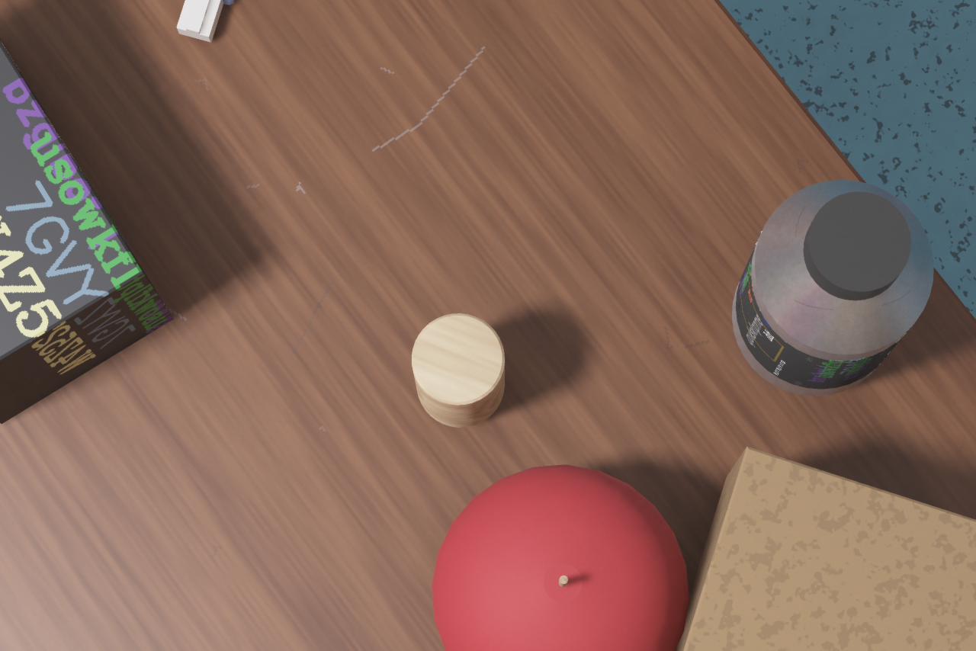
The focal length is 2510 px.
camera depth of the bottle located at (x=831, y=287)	73.5 cm.
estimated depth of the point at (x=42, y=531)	83.1 cm.
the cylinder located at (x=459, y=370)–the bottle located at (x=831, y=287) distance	12.6 cm.
